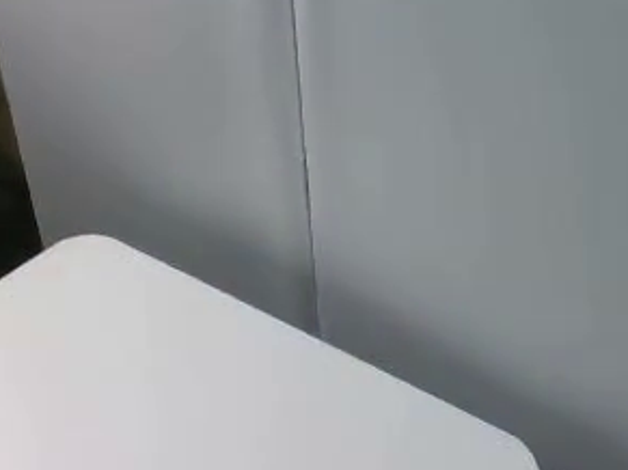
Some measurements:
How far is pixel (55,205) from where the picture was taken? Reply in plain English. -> Pixel (55,205) sits about 144.8 centimetres away.
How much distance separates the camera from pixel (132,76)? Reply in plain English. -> Its depth is about 120.6 centimetres.
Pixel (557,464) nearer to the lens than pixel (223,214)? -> Yes.
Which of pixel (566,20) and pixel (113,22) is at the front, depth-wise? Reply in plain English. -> Pixel (566,20) is nearer the lens.
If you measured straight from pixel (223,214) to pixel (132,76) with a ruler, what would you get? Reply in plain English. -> I get 15.0 centimetres.
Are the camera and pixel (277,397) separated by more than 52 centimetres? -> Yes.
